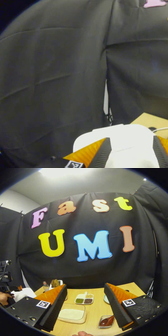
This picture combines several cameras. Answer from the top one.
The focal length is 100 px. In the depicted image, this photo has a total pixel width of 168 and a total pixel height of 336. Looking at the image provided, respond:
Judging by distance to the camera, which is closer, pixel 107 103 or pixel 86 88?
pixel 86 88

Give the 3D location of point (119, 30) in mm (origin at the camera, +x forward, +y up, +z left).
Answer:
(604, 434, -198)

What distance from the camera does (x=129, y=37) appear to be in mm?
555

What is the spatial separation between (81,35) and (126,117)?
777 millimetres

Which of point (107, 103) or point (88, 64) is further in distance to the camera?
point (107, 103)

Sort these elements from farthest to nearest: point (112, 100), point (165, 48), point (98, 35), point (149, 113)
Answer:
1. point (112, 100)
2. point (98, 35)
3. point (149, 113)
4. point (165, 48)

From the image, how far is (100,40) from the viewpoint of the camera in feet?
2.20

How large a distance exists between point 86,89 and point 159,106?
1.620 ft

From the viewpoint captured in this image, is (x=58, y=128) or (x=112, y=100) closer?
(x=58, y=128)

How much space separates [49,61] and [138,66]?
0.53m

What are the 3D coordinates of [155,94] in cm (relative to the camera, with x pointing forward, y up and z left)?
(47.2, -6.6, -40.6)

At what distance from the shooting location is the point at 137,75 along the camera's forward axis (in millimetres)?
567

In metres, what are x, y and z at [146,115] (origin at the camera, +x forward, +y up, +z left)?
(0.558, -0.246, -0.413)

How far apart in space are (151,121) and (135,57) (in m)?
0.49

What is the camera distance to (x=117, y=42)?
25.56 inches

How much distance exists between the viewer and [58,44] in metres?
0.57

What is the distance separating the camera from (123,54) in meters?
0.62

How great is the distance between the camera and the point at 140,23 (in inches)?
17.95

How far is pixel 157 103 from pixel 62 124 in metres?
0.64

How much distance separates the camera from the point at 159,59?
1.366ft

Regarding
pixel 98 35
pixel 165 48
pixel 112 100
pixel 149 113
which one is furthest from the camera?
pixel 112 100

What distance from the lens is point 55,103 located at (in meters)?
0.61

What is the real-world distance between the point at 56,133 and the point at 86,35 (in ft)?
2.49
